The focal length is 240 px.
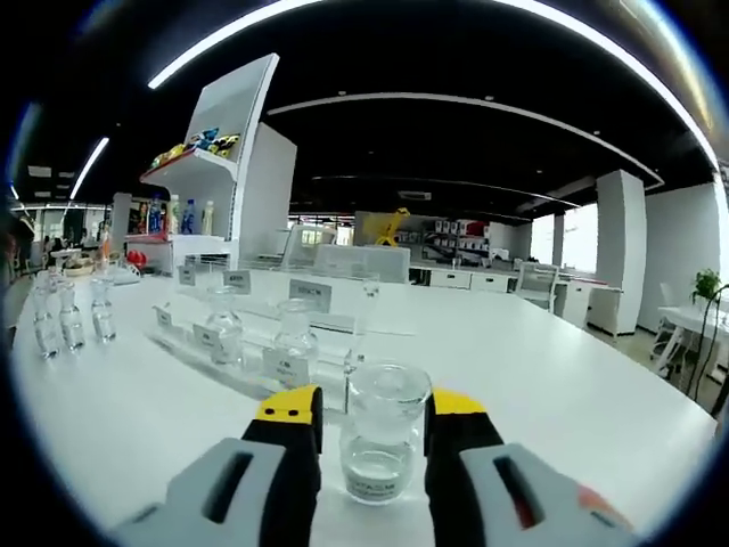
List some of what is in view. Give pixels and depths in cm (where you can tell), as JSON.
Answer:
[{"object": "bottle", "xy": [384, 445], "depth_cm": 9.6}, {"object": "clear rack", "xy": [299, 357]}, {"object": "slot tags", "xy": [309, 294], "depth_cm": 24.8}]

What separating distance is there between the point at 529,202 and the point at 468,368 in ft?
18.625

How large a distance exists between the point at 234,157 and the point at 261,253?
2.220 m

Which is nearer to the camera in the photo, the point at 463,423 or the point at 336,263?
the point at 463,423

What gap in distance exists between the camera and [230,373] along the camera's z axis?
22.0 cm

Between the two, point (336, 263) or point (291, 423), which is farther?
point (336, 263)

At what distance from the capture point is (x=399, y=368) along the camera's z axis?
10.9 cm

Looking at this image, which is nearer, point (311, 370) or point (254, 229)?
point (311, 370)

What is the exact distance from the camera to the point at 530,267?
2.086 m

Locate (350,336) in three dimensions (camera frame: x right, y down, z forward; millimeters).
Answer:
(-24, 62, 236)

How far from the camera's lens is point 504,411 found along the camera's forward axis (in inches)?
7.65

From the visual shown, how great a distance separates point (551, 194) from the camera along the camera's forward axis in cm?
399.7

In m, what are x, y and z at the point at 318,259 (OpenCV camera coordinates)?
(-0.280, -0.077, 1.181)

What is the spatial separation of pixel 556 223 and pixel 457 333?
5614 millimetres

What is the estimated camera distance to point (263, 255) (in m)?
2.748

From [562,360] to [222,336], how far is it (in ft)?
1.630

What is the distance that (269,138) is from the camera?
2.806 meters

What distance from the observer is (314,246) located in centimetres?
163.2
